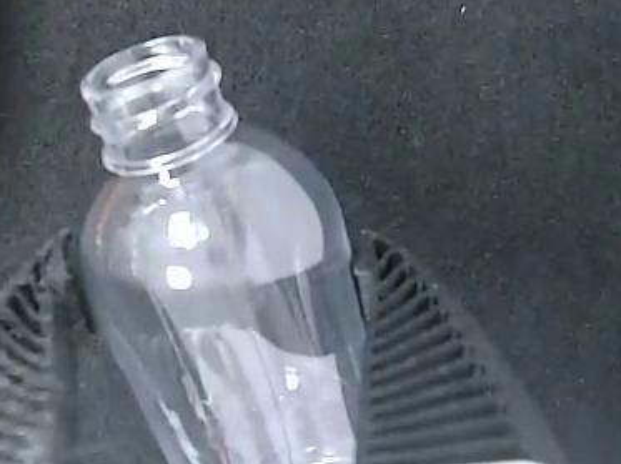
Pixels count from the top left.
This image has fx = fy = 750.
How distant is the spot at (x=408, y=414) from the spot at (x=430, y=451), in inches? Looks like 0.2 in.
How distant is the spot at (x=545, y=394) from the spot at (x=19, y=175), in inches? Looks like 5.4 in.
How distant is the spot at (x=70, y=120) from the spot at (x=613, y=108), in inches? Looks like 5.3 in.
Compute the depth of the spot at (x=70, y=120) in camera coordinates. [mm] Roughly 182 mm.
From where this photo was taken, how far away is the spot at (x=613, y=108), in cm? It's about 19.4 cm away.
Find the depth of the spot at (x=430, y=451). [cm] It's about 9.2 cm away.
